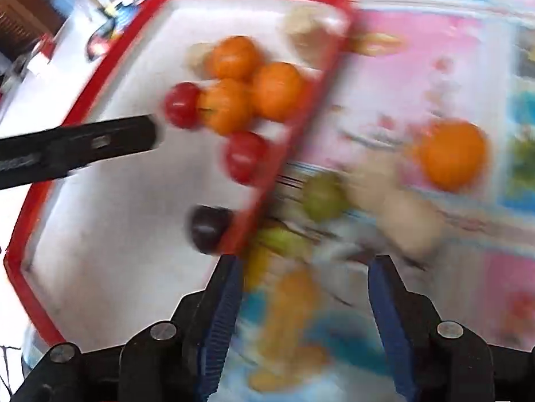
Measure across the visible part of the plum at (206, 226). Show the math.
Actual size ≈ 2.6 cm
Edge pixels: (196, 249), (216, 206)
Size in pixels = sqrt((216 - 196)^2 + (249 - 206)^2) = 47 px
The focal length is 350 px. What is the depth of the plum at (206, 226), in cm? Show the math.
Depth = focal length * actual size / size in pixels = 350 * 2.6 / 47 = 19.4 cm
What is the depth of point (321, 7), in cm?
23.2
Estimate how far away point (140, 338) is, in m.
0.071
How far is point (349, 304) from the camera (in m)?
0.163
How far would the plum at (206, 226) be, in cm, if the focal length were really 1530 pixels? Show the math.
Depth = focal length * actual size / size in pixels = 1530 * 2.6 / 47 = 84.6 cm
